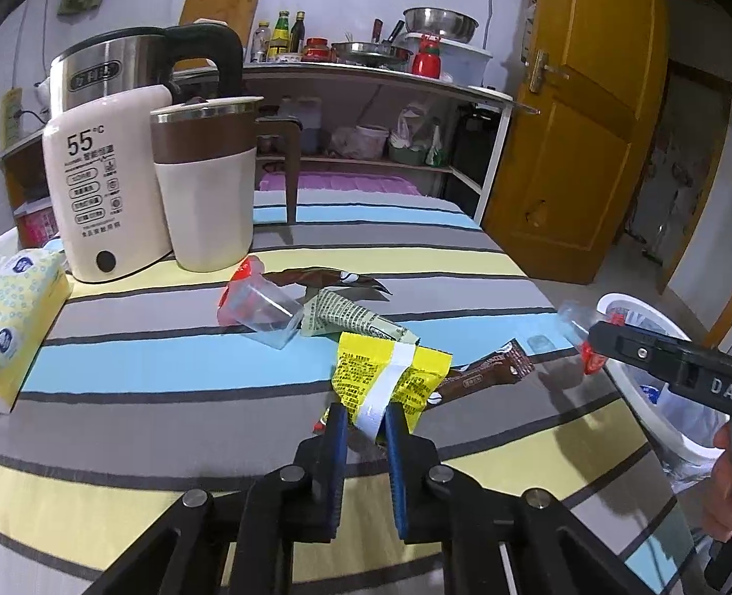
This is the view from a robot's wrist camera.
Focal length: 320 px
The camera is separated from the point at (232, 78) by 21.8 centimeters.
The distance from the point at (154, 120) to the point at (208, 412) is 19.9 centimeters.
The depth of the point at (331, 56) is 82.6 centimeters.
The point at (300, 516) lies at roughly 6.0 centimeters from the camera.
distance from the point at (331, 56) to the point at (300, 516) is roughly 114.8 centimeters
Measured from the camera, the point at (208, 412) is 14.4 centimeters away.
The point at (436, 231) is at a depth of 35.4 centimeters.
